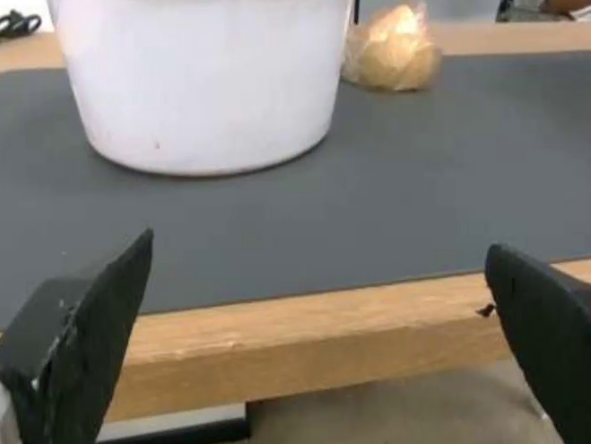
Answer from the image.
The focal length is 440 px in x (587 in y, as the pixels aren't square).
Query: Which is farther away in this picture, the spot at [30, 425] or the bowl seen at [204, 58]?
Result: Probably the bowl seen at [204, 58].
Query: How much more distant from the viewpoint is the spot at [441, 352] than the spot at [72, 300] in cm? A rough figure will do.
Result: Roughly 11 cm.
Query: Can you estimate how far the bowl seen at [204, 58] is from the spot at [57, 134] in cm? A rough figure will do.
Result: My estimate is 17 cm.
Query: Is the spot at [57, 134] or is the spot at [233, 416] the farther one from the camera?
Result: The spot at [233, 416] is the farther one.
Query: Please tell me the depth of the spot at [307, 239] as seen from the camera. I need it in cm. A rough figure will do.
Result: Somewhere near 24 cm.
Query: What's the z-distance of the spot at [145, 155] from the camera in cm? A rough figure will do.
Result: 28 cm, roughly.
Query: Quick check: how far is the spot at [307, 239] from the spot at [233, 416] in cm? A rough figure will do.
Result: They're about 93 cm apart.
